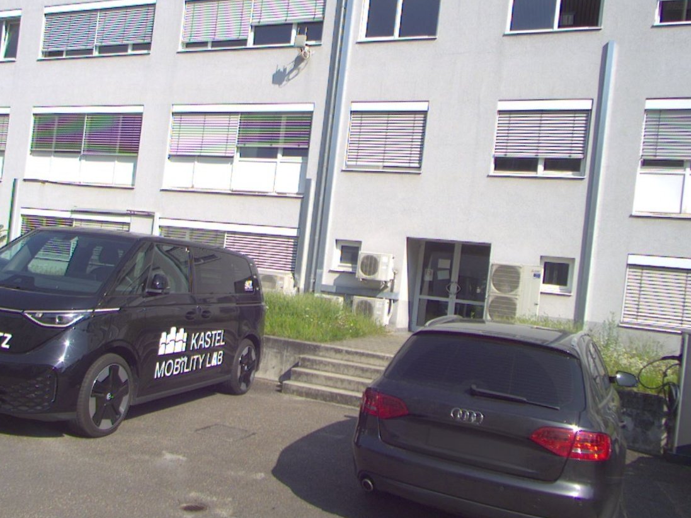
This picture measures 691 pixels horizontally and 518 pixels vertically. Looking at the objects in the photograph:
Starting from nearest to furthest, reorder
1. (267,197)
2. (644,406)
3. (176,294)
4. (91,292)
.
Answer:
(91,292), (176,294), (644,406), (267,197)

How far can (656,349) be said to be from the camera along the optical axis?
1205 cm

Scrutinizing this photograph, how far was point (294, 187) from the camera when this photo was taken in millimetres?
15974

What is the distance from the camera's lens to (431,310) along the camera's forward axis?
19.1m

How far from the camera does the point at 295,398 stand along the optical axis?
8.45m

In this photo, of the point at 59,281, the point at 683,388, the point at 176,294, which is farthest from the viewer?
the point at 683,388

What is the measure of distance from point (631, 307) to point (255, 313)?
337 inches

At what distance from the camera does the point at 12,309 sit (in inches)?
199

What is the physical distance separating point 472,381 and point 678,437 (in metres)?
4.62

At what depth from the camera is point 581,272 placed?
1359cm

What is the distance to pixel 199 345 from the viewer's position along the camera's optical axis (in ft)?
22.5

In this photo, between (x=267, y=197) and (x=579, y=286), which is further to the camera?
(x=267, y=197)

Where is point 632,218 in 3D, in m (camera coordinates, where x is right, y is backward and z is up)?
(5.78, -13.41, 0.77)

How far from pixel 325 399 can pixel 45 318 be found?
4367 mm

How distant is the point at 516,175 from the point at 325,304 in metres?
5.30

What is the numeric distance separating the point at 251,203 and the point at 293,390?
27.2ft

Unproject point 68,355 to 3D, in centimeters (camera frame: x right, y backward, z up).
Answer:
(-228, -487, -77)

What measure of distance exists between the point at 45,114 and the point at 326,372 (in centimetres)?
1467

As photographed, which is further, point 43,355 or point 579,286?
point 579,286

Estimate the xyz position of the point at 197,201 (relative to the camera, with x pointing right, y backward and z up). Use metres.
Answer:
(-4.03, -16.61, 1.49)

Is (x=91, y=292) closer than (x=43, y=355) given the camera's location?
No

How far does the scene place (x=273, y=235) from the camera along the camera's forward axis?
52.1 ft

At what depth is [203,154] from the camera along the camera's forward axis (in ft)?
54.9
